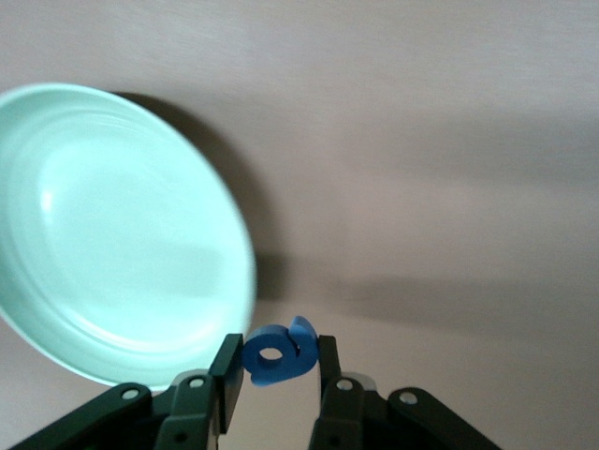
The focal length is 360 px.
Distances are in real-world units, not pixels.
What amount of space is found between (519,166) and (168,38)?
0.195 m

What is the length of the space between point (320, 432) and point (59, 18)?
24.3 centimetres

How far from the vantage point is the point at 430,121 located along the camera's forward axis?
7.24 inches

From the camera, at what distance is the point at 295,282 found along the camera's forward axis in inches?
9.06

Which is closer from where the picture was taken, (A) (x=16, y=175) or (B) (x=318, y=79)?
(B) (x=318, y=79)

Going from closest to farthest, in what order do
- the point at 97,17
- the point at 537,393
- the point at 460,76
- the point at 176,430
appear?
1. the point at 176,430
2. the point at 460,76
3. the point at 97,17
4. the point at 537,393

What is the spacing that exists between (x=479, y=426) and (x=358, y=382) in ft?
0.589

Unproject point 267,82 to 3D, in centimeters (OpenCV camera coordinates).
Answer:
(-1.9, -7.7, 19.1)

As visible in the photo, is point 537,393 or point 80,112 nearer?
point 80,112

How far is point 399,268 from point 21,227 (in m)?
0.253

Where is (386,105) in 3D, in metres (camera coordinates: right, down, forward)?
(0.043, -0.063, 0.185)

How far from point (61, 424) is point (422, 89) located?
7.64 inches

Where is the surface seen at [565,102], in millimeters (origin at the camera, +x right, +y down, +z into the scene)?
(125, -60, 170)

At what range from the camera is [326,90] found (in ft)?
0.615

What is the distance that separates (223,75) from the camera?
194 millimetres

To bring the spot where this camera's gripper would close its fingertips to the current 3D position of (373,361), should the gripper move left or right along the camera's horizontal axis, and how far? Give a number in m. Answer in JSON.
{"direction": "right", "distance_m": 0.058}

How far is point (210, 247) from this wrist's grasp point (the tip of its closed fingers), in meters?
0.092

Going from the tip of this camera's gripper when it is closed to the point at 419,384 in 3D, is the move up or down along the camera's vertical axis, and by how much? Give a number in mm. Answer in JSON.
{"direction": "down", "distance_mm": 42}

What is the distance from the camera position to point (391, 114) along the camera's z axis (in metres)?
0.186

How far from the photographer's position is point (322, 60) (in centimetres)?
18.3

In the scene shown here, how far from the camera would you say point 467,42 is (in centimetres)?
16.9

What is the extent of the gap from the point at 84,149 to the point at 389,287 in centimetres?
20.4

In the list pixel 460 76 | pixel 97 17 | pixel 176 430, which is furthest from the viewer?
pixel 97 17

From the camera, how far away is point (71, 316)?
266mm

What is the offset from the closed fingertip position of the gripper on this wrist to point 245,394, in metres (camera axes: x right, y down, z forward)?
(-0.033, 0.062, 0.108)

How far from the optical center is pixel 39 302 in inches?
10.29

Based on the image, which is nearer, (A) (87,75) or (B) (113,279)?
(A) (87,75)
